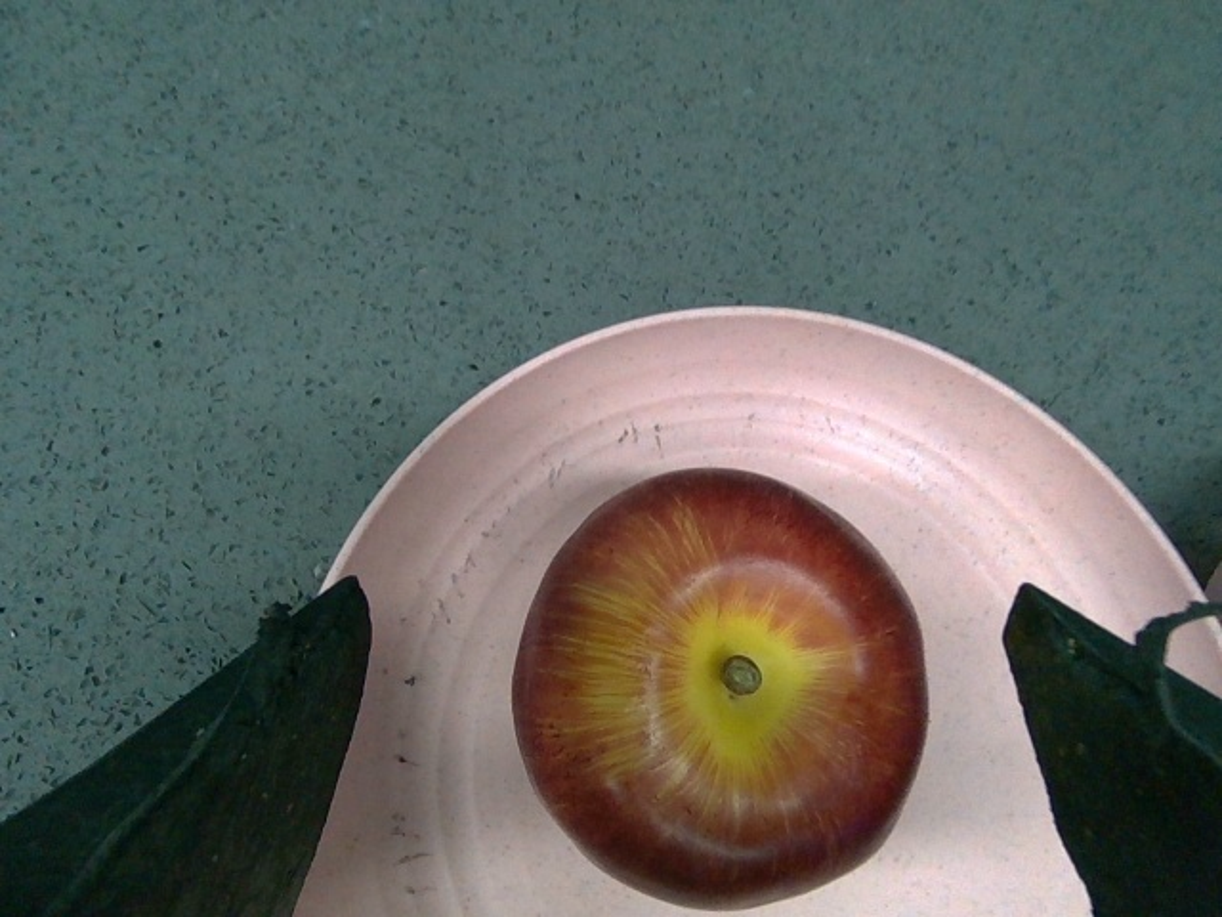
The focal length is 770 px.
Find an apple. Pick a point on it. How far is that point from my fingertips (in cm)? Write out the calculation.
Where the fingertips would meet: at (687, 608), depth ~ 10.2 cm
Apple: at (722, 702), depth ~ 12.1 cm
Forward = object depth - fingertip depth = 12.1 - 10.2 = 1.9 cm
Right of the fingertips ~ 0.8 cm
Down from the fingertips ~ 1.9 cm
Straight-line distance = sqrt(forward**2 + right**2 + down**2) = sqrt(1.9**2 + 0.8**2 + 1.9**2) = 2.8 cm
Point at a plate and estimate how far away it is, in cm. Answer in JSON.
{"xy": [982, 501], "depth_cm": 20.9}
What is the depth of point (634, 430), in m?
0.206
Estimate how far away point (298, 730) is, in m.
0.081
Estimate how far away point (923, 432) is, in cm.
21.0
